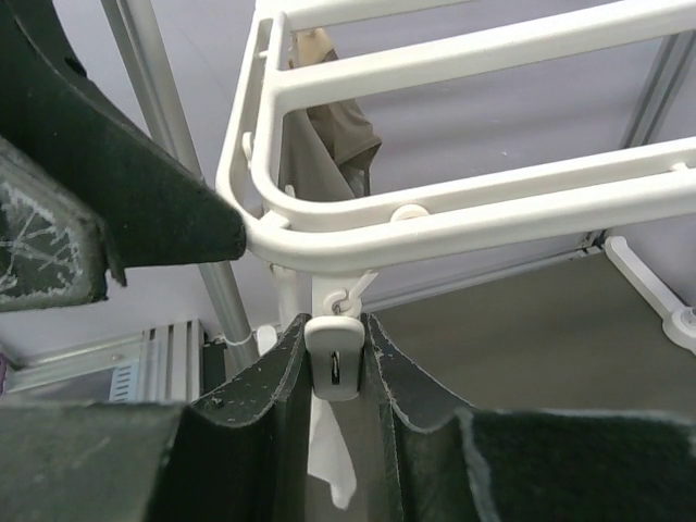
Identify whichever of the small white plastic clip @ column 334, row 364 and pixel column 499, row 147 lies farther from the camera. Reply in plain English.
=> My answer is pixel column 499, row 147.
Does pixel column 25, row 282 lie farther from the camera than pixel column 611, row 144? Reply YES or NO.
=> NO
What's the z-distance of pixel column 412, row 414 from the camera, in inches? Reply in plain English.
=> Somewhere near 2.7 inches.
